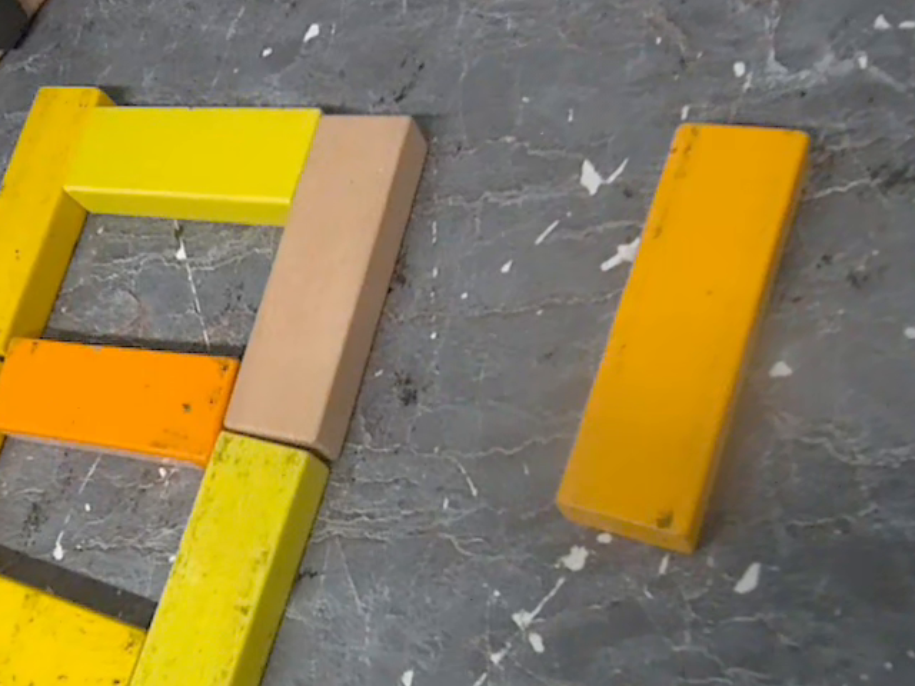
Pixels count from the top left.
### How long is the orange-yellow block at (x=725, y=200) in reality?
approximately 9.3 cm

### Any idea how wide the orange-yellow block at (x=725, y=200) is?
approximately 2.9 cm

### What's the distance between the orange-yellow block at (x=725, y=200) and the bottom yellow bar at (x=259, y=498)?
approximately 12.9 cm

